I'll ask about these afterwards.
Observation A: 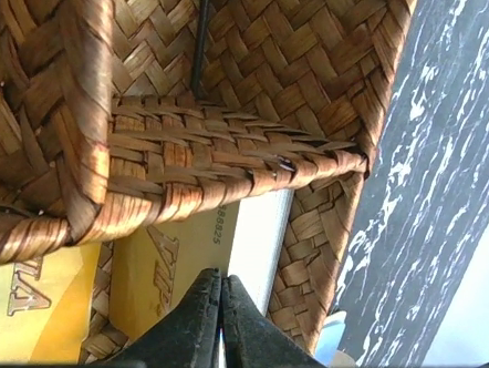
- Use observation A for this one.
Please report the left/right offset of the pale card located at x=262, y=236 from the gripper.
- 1.3cm to the right
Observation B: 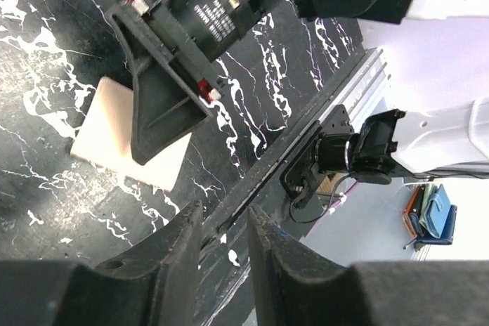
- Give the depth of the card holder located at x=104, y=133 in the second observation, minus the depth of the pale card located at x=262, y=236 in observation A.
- 13.6cm
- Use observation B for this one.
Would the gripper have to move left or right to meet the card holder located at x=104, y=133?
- left
